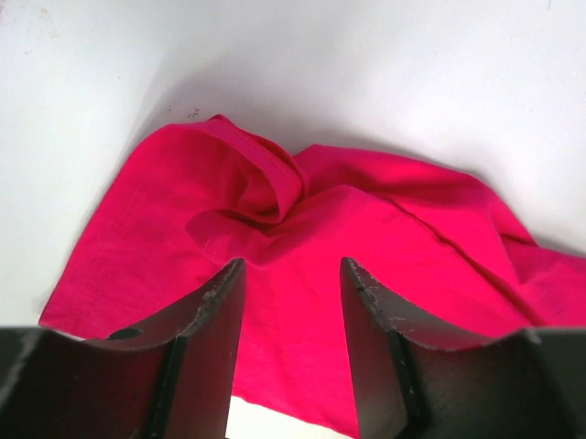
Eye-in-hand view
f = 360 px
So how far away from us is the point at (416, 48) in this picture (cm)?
20.9 cm
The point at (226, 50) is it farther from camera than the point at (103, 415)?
yes
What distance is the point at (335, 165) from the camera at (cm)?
23.0 cm
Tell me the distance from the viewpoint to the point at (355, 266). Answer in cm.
12.9 cm
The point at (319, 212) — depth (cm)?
20.0 cm
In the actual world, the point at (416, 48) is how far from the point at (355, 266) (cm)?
15.1 cm
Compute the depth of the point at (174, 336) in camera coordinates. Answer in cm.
7.0 cm
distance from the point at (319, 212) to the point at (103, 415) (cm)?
16.1 cm
